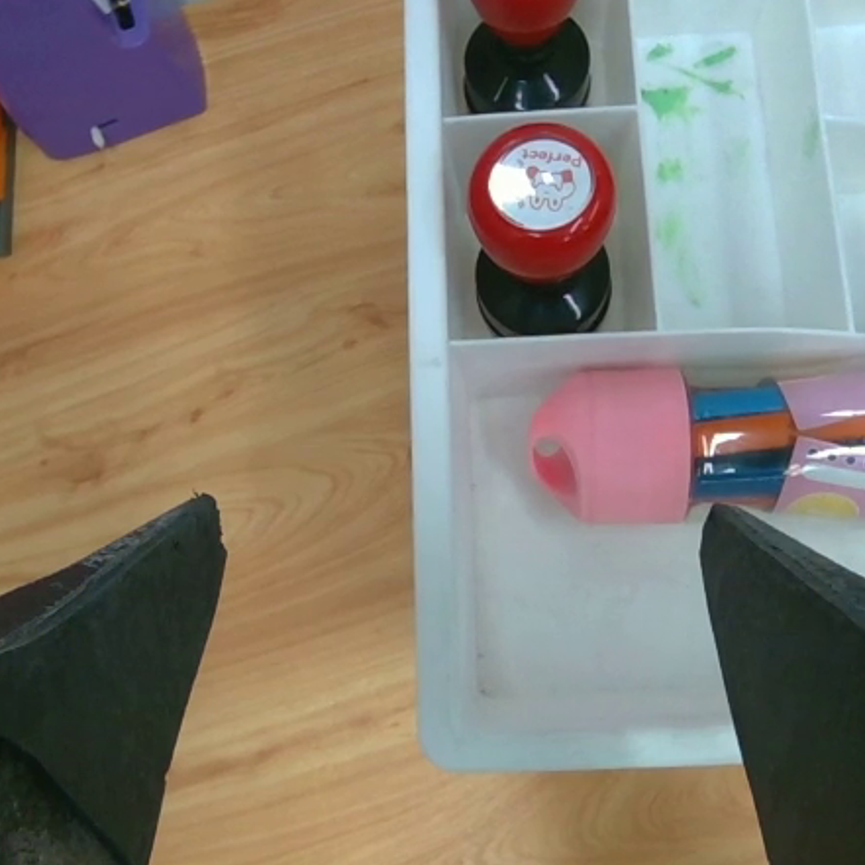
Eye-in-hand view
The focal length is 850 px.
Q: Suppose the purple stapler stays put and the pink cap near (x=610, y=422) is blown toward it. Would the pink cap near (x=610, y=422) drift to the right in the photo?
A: No.
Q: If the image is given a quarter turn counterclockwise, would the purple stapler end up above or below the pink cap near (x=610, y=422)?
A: Below.
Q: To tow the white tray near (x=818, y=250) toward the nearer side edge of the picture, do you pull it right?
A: Yes.
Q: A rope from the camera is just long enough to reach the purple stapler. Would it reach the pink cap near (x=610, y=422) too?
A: Yes.
